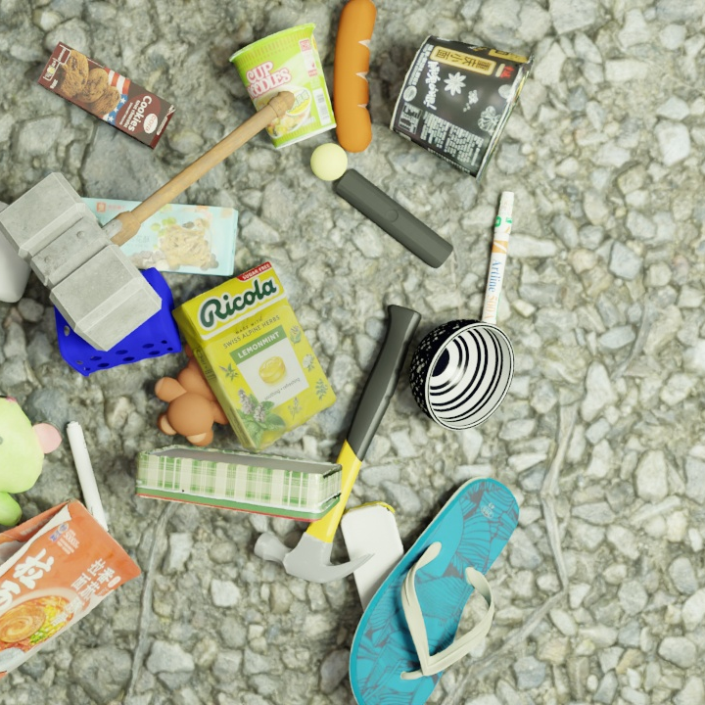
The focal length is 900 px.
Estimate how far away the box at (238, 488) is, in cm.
95.5
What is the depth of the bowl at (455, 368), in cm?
97.6
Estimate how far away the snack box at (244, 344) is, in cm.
97.8
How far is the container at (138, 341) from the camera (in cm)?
97.5
